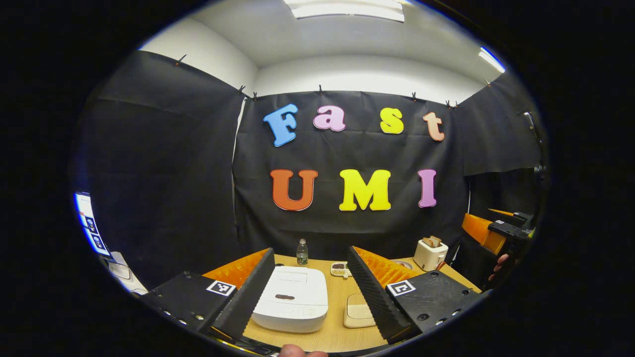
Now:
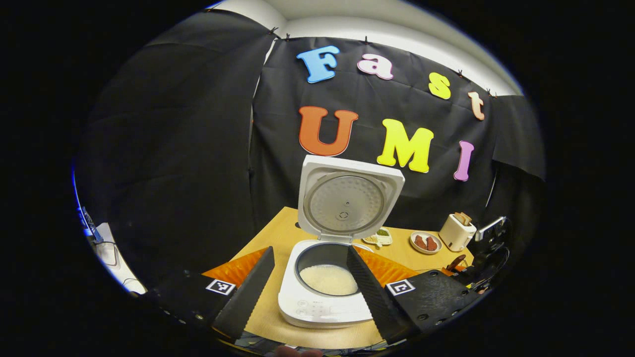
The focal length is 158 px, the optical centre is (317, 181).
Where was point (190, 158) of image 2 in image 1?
[187, 215]
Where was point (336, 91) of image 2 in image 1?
[298, 152]
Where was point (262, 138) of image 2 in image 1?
[243, 198]
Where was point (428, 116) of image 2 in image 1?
[383, 156]
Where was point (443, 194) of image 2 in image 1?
[412, 222]
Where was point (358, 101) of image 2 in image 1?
[317, 158]
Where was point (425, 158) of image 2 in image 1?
[385, 197]
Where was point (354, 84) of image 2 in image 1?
[312, 142]
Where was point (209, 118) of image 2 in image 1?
[198, 183]
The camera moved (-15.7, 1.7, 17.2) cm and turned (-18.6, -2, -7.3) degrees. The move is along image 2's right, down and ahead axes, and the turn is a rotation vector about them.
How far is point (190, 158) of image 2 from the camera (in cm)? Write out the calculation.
Same point in image 1: (187, 215)
Lens distortion: too large to triangulate
Estimated depth ~ 53.4 cm
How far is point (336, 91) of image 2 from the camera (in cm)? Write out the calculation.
Same point in image 1: (298, 152)
Lens distortion: too large to triangulate
Estimated depth ~ 76.0 cm
